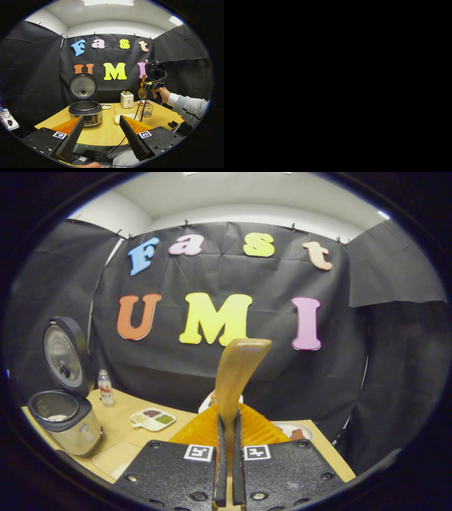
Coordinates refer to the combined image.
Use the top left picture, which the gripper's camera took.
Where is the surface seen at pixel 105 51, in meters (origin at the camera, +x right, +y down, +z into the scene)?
(-0.097, -0.592, 1.072)

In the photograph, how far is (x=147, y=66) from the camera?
111.8 cm

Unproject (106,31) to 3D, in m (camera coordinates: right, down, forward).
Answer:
(-0.075, -1.124, 1.067)

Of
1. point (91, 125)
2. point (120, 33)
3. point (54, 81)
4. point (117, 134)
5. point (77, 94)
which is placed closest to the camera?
point (117, 134)

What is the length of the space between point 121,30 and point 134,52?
2.070 feet

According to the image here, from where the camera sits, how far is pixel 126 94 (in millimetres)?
856

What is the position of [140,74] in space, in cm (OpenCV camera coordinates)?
(44.4, -17.2, 110.9)

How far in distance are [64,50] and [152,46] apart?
5.314 ft

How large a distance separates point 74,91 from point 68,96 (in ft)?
2.132

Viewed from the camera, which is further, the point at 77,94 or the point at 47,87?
the point at 47,87

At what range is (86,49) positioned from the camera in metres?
1.029

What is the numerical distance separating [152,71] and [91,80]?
0.414 meters

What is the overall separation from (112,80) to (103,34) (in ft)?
3.163

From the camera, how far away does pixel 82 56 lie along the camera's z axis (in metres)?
1.024

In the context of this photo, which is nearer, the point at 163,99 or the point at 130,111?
the point at 163,99

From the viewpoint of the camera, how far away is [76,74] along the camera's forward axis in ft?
1.569

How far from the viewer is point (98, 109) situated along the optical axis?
41.3 centimetres

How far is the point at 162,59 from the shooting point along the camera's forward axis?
1.010 meters

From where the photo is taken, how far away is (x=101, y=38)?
1057mm

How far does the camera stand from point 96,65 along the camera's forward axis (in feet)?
3.463

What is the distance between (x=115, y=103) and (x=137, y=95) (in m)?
0.421

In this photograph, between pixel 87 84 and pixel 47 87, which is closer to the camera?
pixel 87 84

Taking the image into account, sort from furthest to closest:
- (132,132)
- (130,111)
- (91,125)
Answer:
(130,111), (91,125), (132,132)
